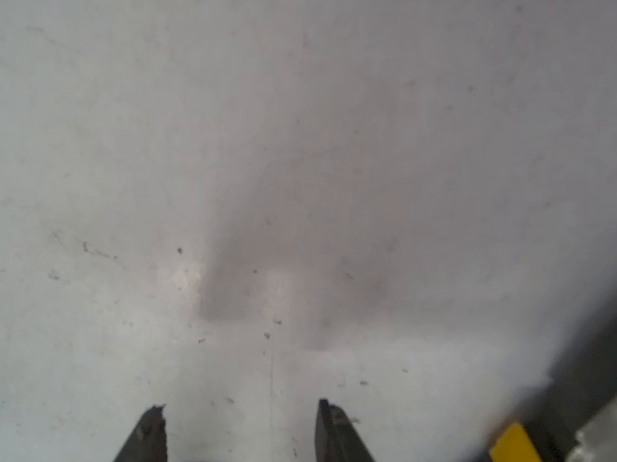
Pixel (44, 440) is how far from the camera (centimeters)? Answer in a sentence.
Answer: Seen from the camera, pixel (44, 440) lies at a depth of 13.6 centimeters.
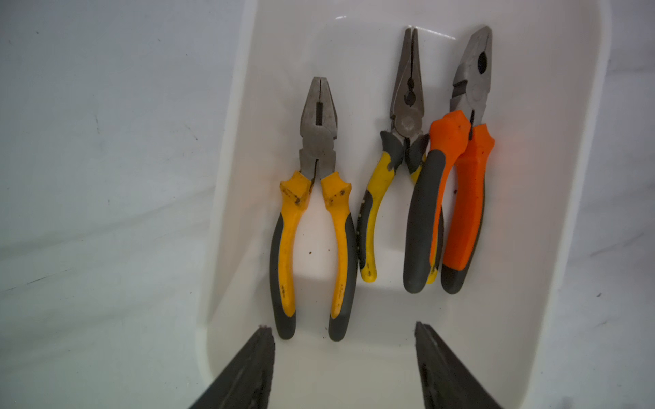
Pixel (564, 191) is how far from the camera (centimeters)? Answer in a sentence.
Answer: Seen from the camera, pixel (564, 191) lies at a depth of 10.7 centimeters.
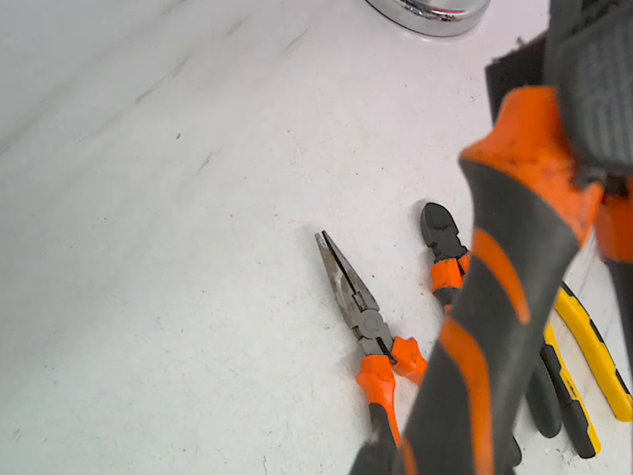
Pixel (445, 56) is how far from the camera (centimeters)? Answer in a sentence.
Answer: Seen from the camera, pixel (445, 56) lies at a depth of 40.5 centimeters.
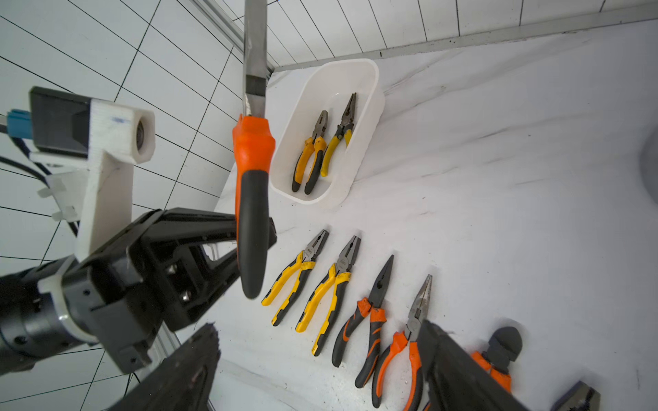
Pixel (92, 57) is how far from the camera (centimeters)? Answer in a sentence.
Answer: Seen from the camera, pixel (92, 57) lies at a depth of 45.4 centimeters.
